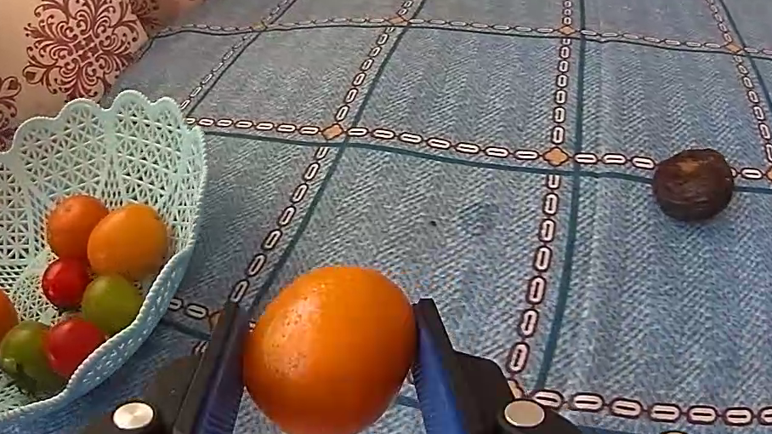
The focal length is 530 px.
<question>Scanning this image right to left, as in Arabic, would you reach the dark wrinkled fruit located at (x=695, y=183) before or after the centre?</question>
<answer>before</answer>
<question>In the OpenGL convention, where the camera looks down the negative z axis, which object has the more negative z value, the big orange located at (x=331, y=348) or the smaller smooth orange fruit located at (x=127, y=244)?</question>
<answer>the smaller smooth orange fruit</answer>
<question>If a tracker's offset is estimated x minus true x (rightward positive), and it put the estimate on the smaller smooth orange fruit located at (x=127, y=244) when the truth was the dark wrinkled fruit located at (x=695, y=183), is the offset negative or positive?</question>
<answer>negative</answer>
<question>Rotating the picture 90 degrees counterclockwise, which would sit farther right, the big orange located at (x=331, y=348) or the dark wrinkled fruit located at (x=695, y=183)?</question>
<answer>the big orange</answer>
<question>A speaker who always confuses left and right asks for 'the right one' of the smaller smooth orange fruit located at (x=127, y=244) and the big orange located at (x=331, y=348) in this picture. Which do they actually want, the smaller smooth orange fruit located at (x=127, y=244) or the big orange located at (x=331, y=348)?</question>
<answer>the smaller smooth orange fruit</answer>
